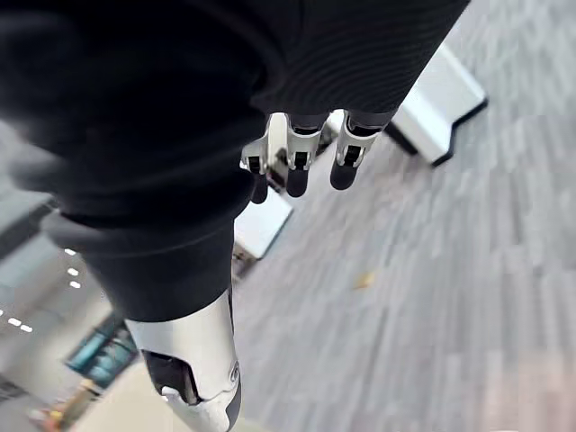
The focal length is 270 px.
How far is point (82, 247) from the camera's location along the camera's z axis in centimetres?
5.2

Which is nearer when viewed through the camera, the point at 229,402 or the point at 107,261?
the point at 107,261

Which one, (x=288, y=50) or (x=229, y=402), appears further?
(x=229, y=402)

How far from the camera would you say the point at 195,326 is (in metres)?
0.069

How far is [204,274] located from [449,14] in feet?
0.265

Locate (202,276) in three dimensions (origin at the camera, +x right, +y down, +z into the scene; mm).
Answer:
(-18, 12, 64)

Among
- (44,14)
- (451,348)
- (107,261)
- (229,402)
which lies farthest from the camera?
(451,348)

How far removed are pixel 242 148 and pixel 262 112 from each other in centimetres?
1.2

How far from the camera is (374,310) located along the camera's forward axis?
3.553 feet

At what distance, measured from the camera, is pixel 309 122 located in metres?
0.136

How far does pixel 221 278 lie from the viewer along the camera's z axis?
0.229 feet

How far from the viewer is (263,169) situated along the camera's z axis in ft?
0.531

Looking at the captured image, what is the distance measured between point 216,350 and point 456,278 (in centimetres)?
102.5

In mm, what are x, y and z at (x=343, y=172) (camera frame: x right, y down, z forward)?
(40, -34, 173)

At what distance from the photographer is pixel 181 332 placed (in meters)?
0.068

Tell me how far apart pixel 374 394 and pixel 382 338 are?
18.6 centimetres

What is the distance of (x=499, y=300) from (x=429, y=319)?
0.200 metres

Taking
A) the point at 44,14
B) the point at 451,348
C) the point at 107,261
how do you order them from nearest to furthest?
the point at 44,14
the point at 107,261
the point at 451,348

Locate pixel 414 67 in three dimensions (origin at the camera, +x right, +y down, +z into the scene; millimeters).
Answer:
(35, -41, 71)

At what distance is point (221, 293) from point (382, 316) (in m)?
1.093

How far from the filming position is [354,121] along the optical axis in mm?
116

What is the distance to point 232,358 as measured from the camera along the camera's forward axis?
0.085 meters

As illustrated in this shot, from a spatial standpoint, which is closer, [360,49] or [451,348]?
[360,49]
